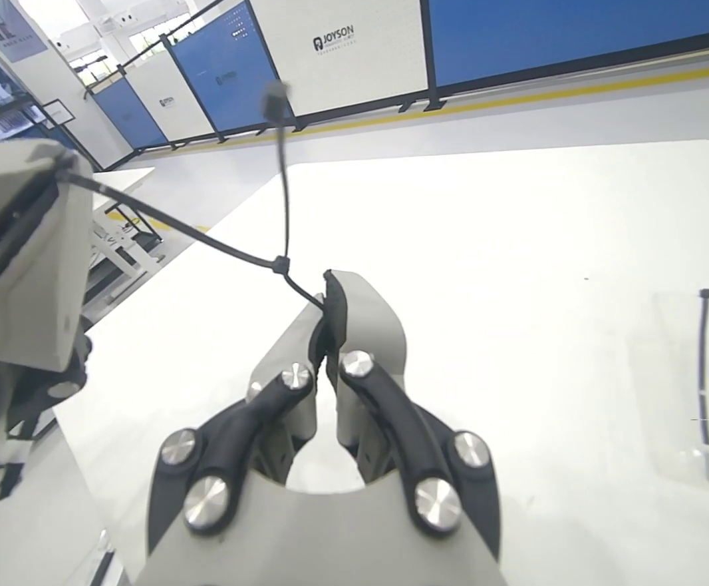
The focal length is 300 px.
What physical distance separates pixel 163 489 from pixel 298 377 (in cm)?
3.6

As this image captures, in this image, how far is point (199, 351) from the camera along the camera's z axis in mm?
341

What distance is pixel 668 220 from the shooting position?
0.864 ft

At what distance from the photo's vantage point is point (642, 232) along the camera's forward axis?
0.264m

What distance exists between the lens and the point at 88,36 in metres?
3.383

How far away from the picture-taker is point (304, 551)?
0.172ft

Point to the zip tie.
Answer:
(214, 241)

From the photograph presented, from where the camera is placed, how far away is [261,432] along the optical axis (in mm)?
71

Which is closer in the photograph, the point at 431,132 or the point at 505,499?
the point at 505,499

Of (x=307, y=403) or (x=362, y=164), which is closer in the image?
(x=307, y=403)

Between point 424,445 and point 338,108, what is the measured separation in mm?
2705

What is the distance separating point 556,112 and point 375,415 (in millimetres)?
1931

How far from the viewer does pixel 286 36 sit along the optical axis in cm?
206.4

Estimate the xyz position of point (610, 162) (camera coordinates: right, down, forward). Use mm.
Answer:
(280, -142, 330)

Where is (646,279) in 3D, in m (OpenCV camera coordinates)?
(0.230, -0.011, 0.237)

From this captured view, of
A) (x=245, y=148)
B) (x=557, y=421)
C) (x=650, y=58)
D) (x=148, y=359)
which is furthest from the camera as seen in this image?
(x=245, y=148)

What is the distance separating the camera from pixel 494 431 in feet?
0.663

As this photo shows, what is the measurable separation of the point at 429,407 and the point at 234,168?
2745 mm
